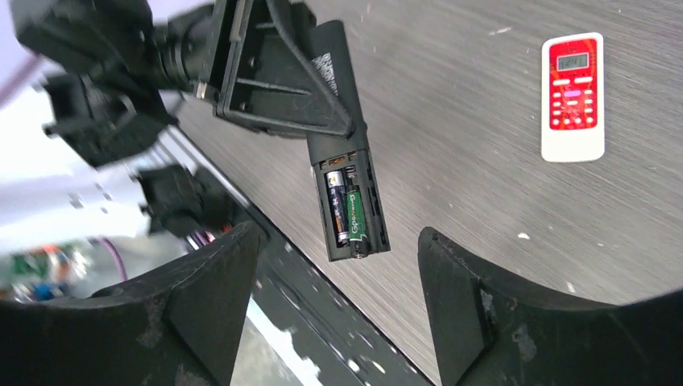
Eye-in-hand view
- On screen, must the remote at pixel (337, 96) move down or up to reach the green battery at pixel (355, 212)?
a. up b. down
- b
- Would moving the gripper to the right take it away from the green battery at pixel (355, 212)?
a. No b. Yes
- a
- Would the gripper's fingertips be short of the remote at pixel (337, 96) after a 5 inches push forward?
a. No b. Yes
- a
